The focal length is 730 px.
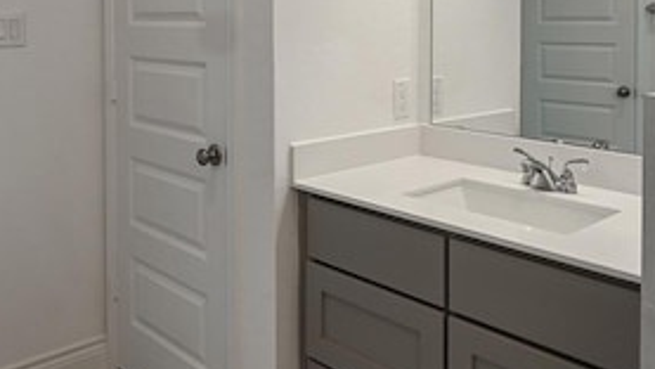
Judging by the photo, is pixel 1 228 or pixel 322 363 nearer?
pixel 322 363

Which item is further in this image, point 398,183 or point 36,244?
point 36,244

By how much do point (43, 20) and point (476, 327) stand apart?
175 centimetres

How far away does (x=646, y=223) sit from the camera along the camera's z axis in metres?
1.15

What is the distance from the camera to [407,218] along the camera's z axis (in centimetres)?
169

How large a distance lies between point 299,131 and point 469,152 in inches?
21.6

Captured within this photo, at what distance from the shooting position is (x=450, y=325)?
1638 millimetres

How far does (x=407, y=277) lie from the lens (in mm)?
1718

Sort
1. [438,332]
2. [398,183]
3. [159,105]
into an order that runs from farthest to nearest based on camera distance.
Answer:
[159,105], [398,183], [438,332]

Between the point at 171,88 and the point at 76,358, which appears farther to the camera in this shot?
the point at 76,358

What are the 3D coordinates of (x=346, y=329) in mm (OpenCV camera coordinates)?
(45, 363, 1900)

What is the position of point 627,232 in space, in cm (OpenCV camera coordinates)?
(61, 9, 153)

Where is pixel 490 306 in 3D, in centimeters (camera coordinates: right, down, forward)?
(33, 25, 155)

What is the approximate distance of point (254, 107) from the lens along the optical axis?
1.95m

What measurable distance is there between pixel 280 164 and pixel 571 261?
82cm

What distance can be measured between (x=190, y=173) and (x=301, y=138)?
1.45 feet

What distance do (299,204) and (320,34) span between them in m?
0.47

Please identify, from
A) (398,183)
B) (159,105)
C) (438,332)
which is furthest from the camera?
(159,105)

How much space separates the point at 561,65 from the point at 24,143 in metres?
1.74

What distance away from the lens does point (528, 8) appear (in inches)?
81.0

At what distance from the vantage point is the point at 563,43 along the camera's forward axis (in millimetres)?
2002

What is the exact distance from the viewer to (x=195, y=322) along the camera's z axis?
7.52 feet

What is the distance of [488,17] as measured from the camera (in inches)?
84.5
